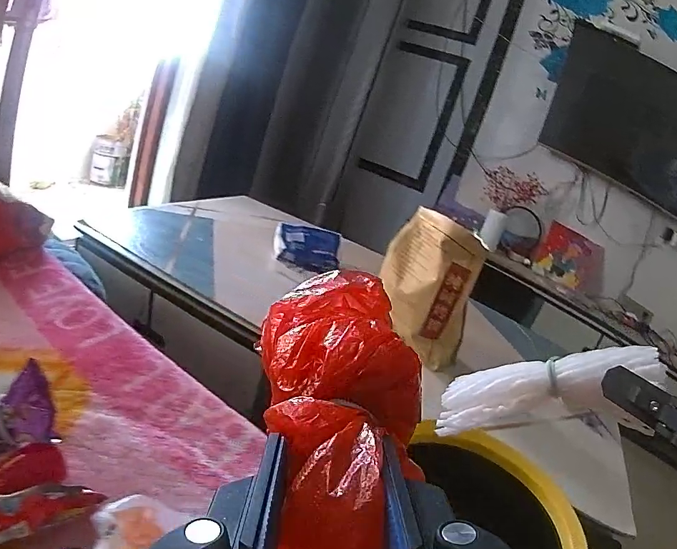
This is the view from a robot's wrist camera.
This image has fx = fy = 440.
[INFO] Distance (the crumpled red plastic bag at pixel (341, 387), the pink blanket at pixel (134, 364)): 26.9 cm
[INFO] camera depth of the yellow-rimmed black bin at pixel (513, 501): 44.0 cm
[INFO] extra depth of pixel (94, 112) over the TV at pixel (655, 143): 59.7 cm
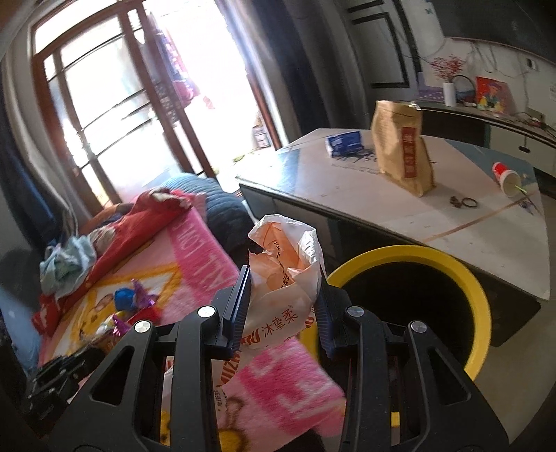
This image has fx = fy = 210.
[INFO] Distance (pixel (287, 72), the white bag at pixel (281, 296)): 187.1 cm
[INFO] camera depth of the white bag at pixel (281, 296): 9.9 cm
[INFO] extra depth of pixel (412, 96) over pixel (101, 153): 35.6 cm
